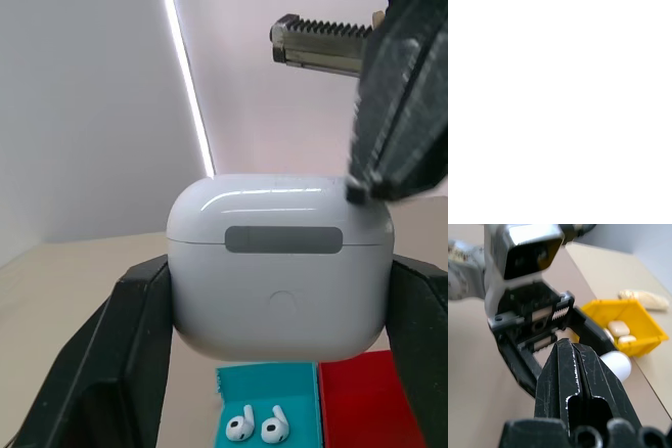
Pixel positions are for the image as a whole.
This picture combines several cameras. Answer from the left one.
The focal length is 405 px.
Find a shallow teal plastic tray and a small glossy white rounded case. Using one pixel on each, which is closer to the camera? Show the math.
Shallow teal plastic tray: pixel (269, 404), depth ≈ 28.1 cm
Small glossy white rounded case: pixel (279, 265), depth ≈ 8.6 cm
Depths: 8.6 < 28.1
Closer: small glossy white rounded case
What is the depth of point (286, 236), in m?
0.084
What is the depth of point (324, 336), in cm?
8.8
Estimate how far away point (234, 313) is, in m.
0.088
